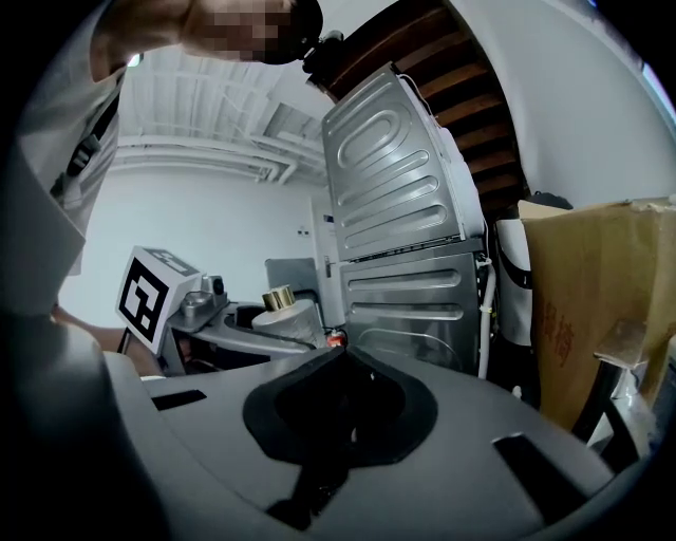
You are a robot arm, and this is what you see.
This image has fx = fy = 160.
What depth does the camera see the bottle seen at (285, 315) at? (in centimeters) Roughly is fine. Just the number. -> 13
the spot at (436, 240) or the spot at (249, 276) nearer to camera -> spot at (436, 240)
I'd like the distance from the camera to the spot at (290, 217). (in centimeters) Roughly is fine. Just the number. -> 213
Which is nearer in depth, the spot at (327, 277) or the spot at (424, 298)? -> spot at (424, 298)
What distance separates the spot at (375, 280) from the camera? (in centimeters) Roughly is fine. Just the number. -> 54
